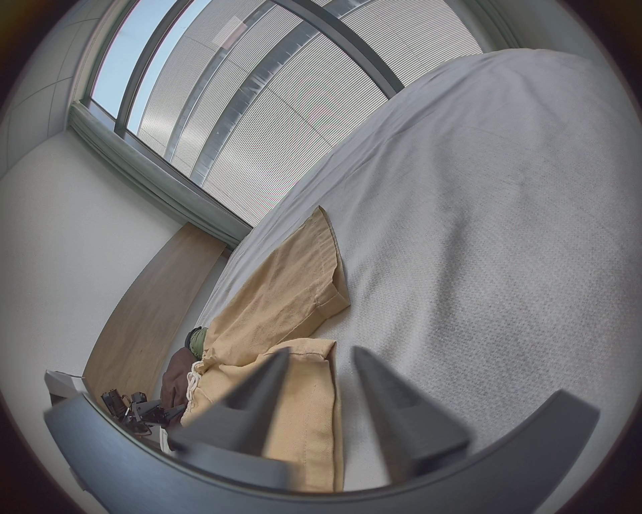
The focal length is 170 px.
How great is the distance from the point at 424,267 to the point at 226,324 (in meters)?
0.381

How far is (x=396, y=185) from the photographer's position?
0.194 meters

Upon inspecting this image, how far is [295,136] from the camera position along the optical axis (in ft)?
3.106

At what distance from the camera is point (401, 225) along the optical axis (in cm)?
15.1

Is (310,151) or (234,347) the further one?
(310,151)

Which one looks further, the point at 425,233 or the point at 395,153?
the point at 395,153

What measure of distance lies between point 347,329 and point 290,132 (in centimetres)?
117.1

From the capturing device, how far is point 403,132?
0.275 meters

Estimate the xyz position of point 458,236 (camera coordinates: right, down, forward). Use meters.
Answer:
(0.095, -0.014, 0.100)

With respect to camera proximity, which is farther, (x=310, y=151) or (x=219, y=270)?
(x=219, y=270)

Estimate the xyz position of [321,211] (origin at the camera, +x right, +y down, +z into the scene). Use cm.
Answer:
(0.3, -8.2, 30.8)

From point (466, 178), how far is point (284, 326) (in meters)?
0.221

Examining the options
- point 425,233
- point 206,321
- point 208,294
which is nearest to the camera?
point 425,233

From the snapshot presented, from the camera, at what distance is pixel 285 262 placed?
29.7 cm

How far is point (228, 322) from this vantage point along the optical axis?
330 mm

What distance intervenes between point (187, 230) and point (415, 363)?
157.2cm

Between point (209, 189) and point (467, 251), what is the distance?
1541 mm

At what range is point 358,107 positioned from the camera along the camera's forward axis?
2.689 feet

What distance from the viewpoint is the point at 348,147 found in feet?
1.795

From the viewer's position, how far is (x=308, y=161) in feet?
3.438

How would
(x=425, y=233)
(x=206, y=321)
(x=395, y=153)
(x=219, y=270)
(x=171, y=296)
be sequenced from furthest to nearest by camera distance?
1. (x=219, y=270)
2. (x=171, y=296)
3. (x=206, y=321)
4. (x=395, y=153)
5. (x=425, y=233)

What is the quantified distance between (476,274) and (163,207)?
175.4 cm

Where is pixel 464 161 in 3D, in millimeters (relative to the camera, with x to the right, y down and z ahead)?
(142, -95, 126)
